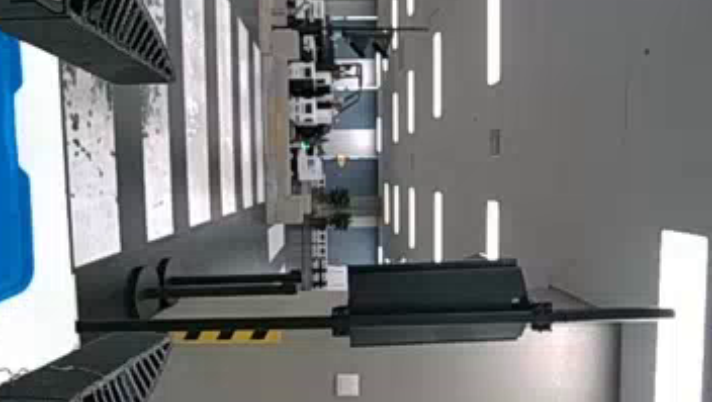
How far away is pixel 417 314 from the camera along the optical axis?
169.4cm

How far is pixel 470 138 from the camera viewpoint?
5.223 metres

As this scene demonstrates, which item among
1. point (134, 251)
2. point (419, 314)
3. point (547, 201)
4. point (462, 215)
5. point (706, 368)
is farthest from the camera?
point (462, 215)

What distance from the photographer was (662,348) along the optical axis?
2161 mm

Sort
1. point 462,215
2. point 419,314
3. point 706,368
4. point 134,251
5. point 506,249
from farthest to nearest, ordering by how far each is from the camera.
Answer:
1. point 462,215
2. point 506,249
3. point 134,251
4. point 706,368
5. point 419,314

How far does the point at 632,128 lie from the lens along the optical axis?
7.862ft

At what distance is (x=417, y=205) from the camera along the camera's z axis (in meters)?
7.979

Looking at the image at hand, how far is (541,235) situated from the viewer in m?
3.477

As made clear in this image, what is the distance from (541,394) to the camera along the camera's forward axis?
98.92 inches

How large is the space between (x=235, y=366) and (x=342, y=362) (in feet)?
1.985

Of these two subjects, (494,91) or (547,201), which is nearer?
(547,201)

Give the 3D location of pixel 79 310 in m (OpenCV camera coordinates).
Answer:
(-1.205, 0.477, 1.831)

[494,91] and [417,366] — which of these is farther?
[494,91]

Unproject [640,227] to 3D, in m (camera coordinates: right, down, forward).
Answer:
(1.469, 0.137, 2.325)

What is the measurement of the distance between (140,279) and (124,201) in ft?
1.523

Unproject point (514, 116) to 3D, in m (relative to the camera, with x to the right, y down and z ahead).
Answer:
(1.407, -0.757, 3.977)

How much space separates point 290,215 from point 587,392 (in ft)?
17.351

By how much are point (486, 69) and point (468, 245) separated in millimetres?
2006

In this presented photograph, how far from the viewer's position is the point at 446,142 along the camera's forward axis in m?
6.366

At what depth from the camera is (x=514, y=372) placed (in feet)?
8.209

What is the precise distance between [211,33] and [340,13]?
7.680 m

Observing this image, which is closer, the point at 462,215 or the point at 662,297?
the point at 662,297

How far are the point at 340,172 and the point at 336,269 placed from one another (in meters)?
2.758
